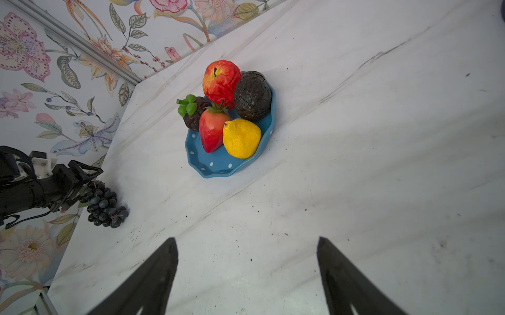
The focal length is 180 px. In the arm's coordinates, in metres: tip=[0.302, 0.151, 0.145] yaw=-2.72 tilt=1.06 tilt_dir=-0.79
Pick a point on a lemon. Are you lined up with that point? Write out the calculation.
Lemon: at (241, 131)
Where the gripper would land if lowered vertically: (312, 252)
Offset right in the picture ≈ -0.060 m
Offset up in the picture ≈ 0.138 m
Picture right, in the arm's axes = (cos(yaw), sin(yaw)) = (cos(-2.72), sin(-2.72)) = (-0.912, -0.409)
Picture up, in the arm's axes = (-sin(yaw), cos(yaw)) = (0.409, -0.912)
Move = offset right × picture right + offset up × picture up = -0.060 × (-0.912, -0.409) + 0.138 × (0.409, -0.912) = (0.111, -0.101) m
Target = tip + move = (0.302, 0.151) + (0.111, -0.101) = (0.413, 0.050) m
Distance to move = √(0.111² + (-0.101)²) = 0.150 m
Lined up (within 0.02 m)? 0.150 ≥ 0.02, so no
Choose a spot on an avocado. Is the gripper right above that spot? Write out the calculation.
Avocado: at (253, 93)
Where the gripper would land if lowered vertically: (312, 252)
Offset right in the picture ≈ -0.033 m
Offset up in the picture ≈ 0.183 m
Picture right, in the arm's axes = (cos(yaw), sin(yaw)) = (cos(-2.72), sin(-2.72)) = (-0.912, -0.409)
Picture up, in the arm's axes = (-sin(yaw), cos(yaw)) = (0.409, -0.912)
Move = offset right × picture right + offset up × picture up = -0.033 × (-0.912, -0.409) + 0.183 × (0.409, -0.912) = (0.105, -0.153) m
Target = tip + move = (0.302, 0.151) + (0.105, -0.153) = (0.407, -0.002) m
Distance to move = √(0.105² + (-0.153)²) = 0.186 m
Lined up (within 0.02 m)? 0.186 ≥ 0.02, so no
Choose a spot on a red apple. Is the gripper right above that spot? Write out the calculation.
Red apple: at (223, 74)
Where the gripper would land if lowered vertically: (312, 252)
Offset right in the picture ≈ -0.082 m
Offset up in the picture ≈ 0.237 m
Picture right, in the arm's axes = (cos(yaw), sin(yaw)) = (cos(-2.72), sin(-2.72)) = (-0.912, -0.409)
Picture up, in the arm's axes = (-sin(yaw), cos(yaw)) = (0.409, -0.912)
Move = offset right × picture right + offset up × picture up = -0.082 × (-0.912, -0.409) + 0.237 × (0.409, -0.912) = (0.172, -0.183) m
Target = tip + move = (0.302, 0.151) + (0.172, -0.183) = (0.474, -0.032) m
Distance to move = √(0.172² + (-0.183)²) = 0.251 m
Lined up (within 0.02 m)? 0.251 ≥ 0.02, so no
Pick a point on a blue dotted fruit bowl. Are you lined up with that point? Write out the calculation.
Blue dotted fruit bowl: at (216, 164)
Where the gripper would land if lowered vertically: (312, 252)
Offset right in the picture ≈ -0.141 m
Offset up in the picture ≈ 0.128 m
Picture right, in the arm's axes = (cos(yaw), sin(yaw)) = (cos(-2.72), sin(-2.72)) = (-0.912, -0.409)
Picture up, in the arm's axes = (-sin(yaw), cos(yaw)) = (0.409, -0.912)
Move = offset right × picture right + offset up × picture up = -0.141 × (-0.912, -0.409) + 0.128 × (0.409, -0.912) = (0.181, -0.059) m
Target = tip + move = (0.302, 0.151) + (0.181, -0.059) = (0.483, 0.092) m
Distance to move = √(0.181² + (-0.059)²) = 0.190 m
Lined up (within 0.02 m)? 0.190 ≥ 0.02, so no
